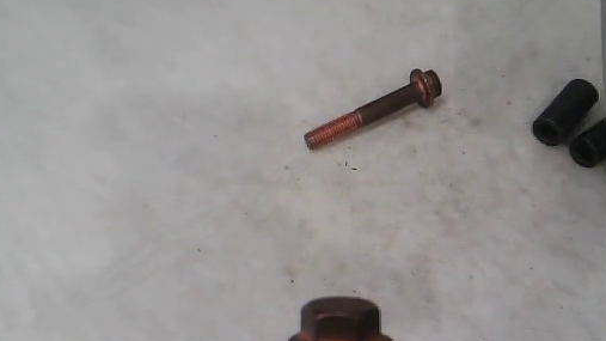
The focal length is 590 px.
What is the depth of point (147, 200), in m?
0.269
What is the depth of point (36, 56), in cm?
28.2
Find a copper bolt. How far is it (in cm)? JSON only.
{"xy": [424, 86], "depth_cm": 28.8}
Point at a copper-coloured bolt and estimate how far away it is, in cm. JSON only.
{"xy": [340, 332], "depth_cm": 10.5}
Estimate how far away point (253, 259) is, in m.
0.268
